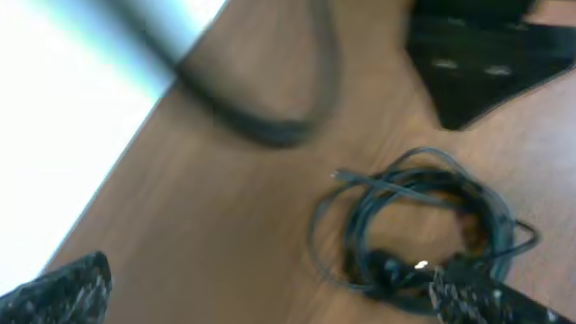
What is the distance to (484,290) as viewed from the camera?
79mm

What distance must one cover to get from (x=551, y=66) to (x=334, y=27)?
1.366ft

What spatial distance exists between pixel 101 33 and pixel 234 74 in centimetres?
20.4

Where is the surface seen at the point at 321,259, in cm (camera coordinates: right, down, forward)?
(3.7, 10.8, 38.2)

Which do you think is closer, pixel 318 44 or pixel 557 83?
pixel 557 83

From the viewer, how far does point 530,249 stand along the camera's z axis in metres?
0.314

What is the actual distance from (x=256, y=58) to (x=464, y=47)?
44.7 cm

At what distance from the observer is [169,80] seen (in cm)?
61.1

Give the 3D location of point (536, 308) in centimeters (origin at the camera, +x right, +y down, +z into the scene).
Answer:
(5.0, 2.9, 6.9)

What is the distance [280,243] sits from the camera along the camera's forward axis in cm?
40.8

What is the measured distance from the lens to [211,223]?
457mm

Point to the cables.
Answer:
(417, 230)

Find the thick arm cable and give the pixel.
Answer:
(250, 121)

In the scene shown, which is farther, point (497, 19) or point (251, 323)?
point (251, 323)

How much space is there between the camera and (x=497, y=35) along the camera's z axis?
0.429 ft

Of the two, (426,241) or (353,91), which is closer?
(426,241)

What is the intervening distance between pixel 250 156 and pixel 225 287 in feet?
0.566

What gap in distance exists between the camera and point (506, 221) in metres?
0.328

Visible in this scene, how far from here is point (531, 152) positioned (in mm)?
344
